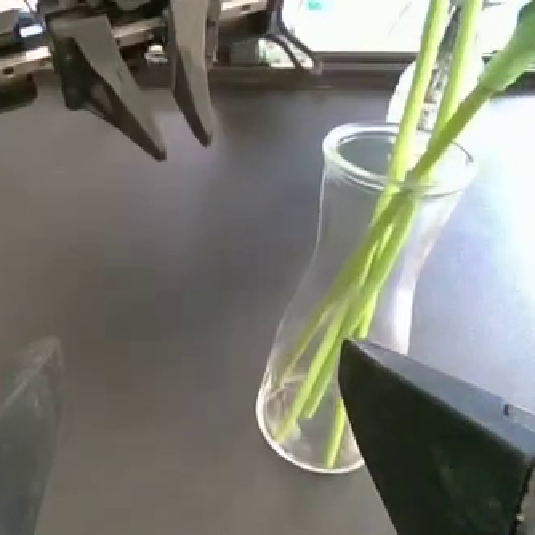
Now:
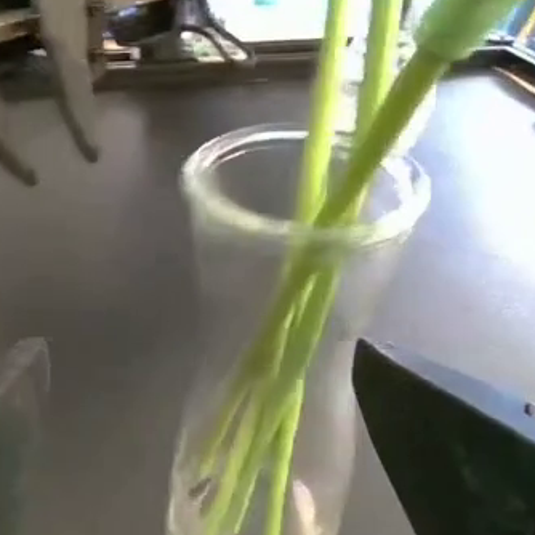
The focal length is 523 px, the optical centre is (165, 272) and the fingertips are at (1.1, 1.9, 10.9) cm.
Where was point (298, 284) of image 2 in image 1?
[384, 224]
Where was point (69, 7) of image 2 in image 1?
[194, 20]
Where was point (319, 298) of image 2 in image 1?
[398, 234]
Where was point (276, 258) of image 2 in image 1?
[372, 202]
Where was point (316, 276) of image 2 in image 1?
[398, 217]
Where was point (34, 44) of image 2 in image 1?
[154, 45]
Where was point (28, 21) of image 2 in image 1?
[156, 28]
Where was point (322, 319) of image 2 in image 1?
[397, 251]
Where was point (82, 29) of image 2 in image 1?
[202, 38]
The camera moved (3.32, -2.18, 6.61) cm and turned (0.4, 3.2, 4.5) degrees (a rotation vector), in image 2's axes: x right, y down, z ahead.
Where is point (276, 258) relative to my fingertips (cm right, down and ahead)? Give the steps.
In image 1: (372, 202)
Lens distortion: small
Without the rotation = (372, 202) rotated by (-0.4, -3.2, -4.5) degrees = (333, 193)
Disparity in y = 193 - 258 = -65 px
Pixels from centre = 193 - 272 = -79 px
Depth = (focal length * move down - pixels from centre * move ahead) / disparity = (523 * (-2.18) - (-79) * 6.61) / (-65) = (-1140.14 - (-522.19)) / (-65) = -617.95 / (-65) = 9.5 cm
Right of the camera = (x - centre x) * depth / focal length = (276 - 165) * 9.5 / 523 = 2.0 cm
Down from the camera = (y - centre y) * depth / focal length = (258 - 272) * 9.5 / 523 = -0.3 cm
From the fingertips = (right, down, depth) - fingertips = (2.0, -0.3, 9.5) - (1.1, 1.9, 10.9) = (0.9, -2.2, -1.4) cm
Is that point where the fingertips would close? no
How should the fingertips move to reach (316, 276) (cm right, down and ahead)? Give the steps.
In image 1: (398, 217)
Lens distortion: small
Without the rotation = (398, 217) rotated by (-0.4, -3.2, -4.5) degrees = (359, 205)
Disparity in y = 205 - 276 = -71 px
Pixels from centre = 205 - 272 = -67 px
Depth = (focal length * move down - pixels from centre * move ahead) / disparity = (523 * (-2.18) - (-67) * 6.61) / (-71) = (-1140.14 - (-442.87)) / (-71) = -697.27 / (-71) = 9.8 cm
Right of the camera = (x - centre x) * depth / focal length = (316 - 165) * 9.8 / 523 = 2.8 cm
Down from the camera = (y - centre y) * depth / focal length = (276 - 272) * 9.8 / 523 = 0.1 cm
From the fingertips = (right, down, depth) - fingertips = (2.8, 0.1, 9.8) - (1.1, 1.9, 10.9) = (1.7, -1.8, -1.1) cm
Is that point where the fingertips would close? no
